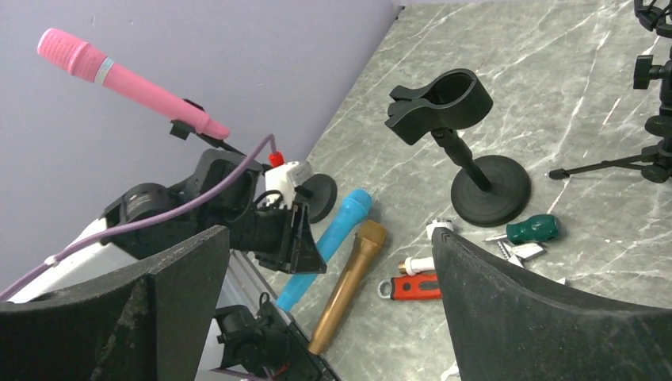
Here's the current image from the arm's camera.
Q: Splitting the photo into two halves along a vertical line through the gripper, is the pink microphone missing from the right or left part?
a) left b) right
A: b
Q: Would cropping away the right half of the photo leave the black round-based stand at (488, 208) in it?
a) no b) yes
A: a
